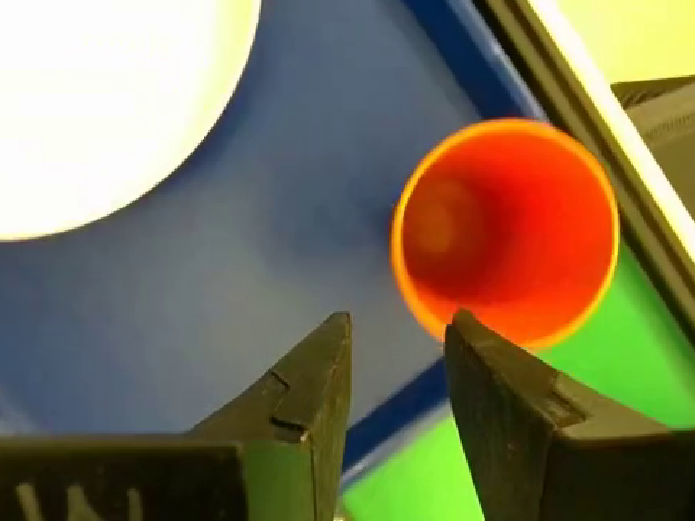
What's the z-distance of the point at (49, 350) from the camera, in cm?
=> 26.5
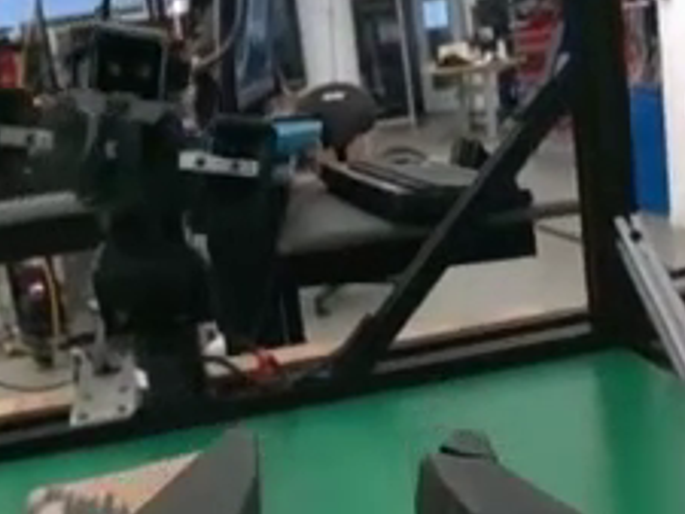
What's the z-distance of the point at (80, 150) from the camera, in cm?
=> 58.5
